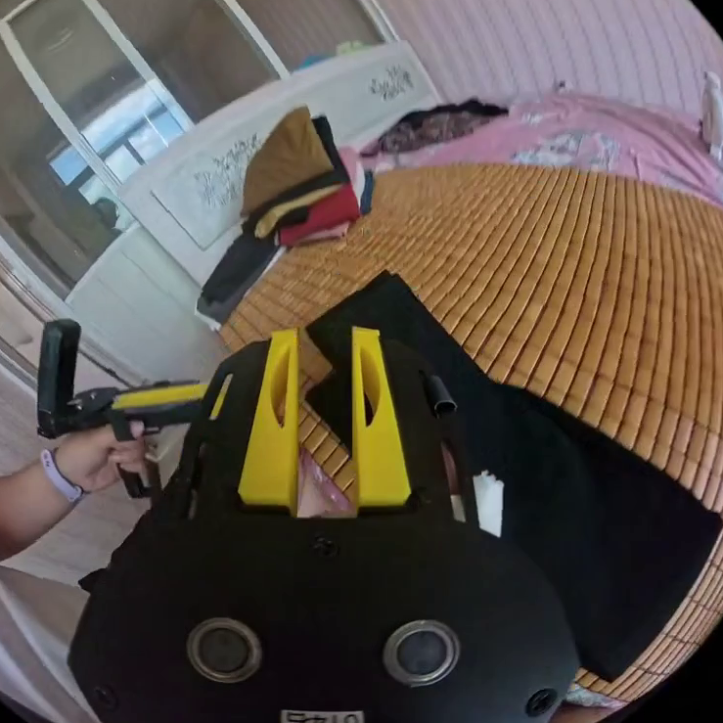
Query: Any idea how far the spot at (527,513) is from the spot at (495,434)? Report lengths in inches.
Result: about 3.8 in
Query: What is the distance between the camera and the spot at (495,434)? Report lengths in inches.
Result: about 11.7 in
Query: Not the pixel distance, the real one: how far is the spot at (365,537) from the spot at (471,403)? Report lengths in inches.
Result: about 12.2 in
Query: What's the z-distance of the spot at (365,537) from the camera? Report lengths in inches.
Result: about 2.0 in
Query: Seen from the camera, which is farther off, the spot at (493,384) or the spot at (509,439)?
Result: the spot at (493,384)
Query: between the spot at (527,513) and the spot at (471,403) which is further from camera
Result: the spot at (471,403)
Query: How much distance separates the camera from the spot at (495,409)? Report lengths in inches.
Result: about 12.4 in
